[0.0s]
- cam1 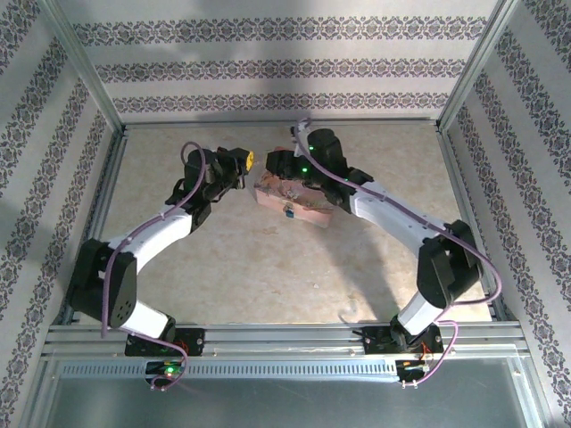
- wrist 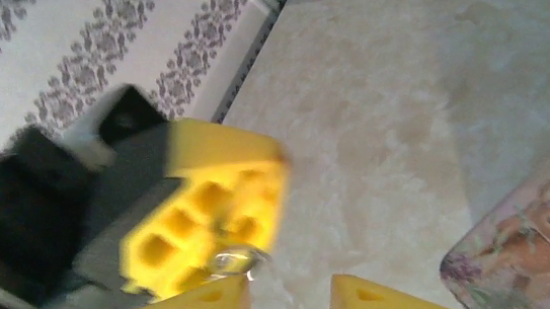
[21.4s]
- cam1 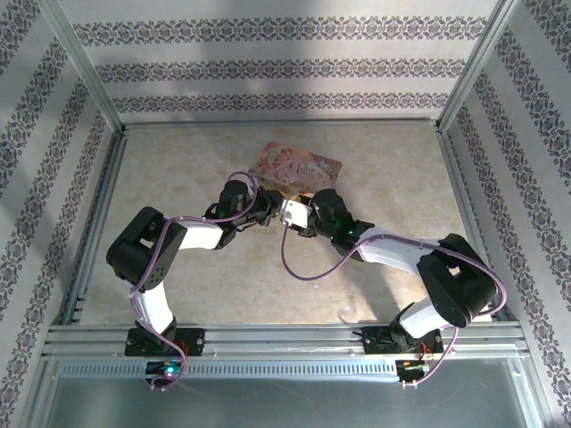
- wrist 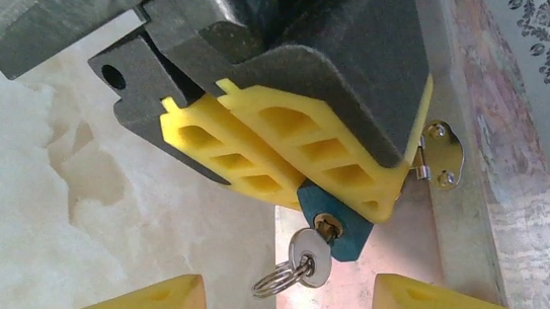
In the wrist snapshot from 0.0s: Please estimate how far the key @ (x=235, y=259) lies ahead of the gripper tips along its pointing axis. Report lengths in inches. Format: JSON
{"estimate_in": 1.5}
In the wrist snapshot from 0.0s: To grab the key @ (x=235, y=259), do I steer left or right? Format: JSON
{"estimate": "left"}
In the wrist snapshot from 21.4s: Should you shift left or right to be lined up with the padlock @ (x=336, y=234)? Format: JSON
{"estimate": "right"}
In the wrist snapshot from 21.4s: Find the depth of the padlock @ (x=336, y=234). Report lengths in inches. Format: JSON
{"estimate_in": 4.1}
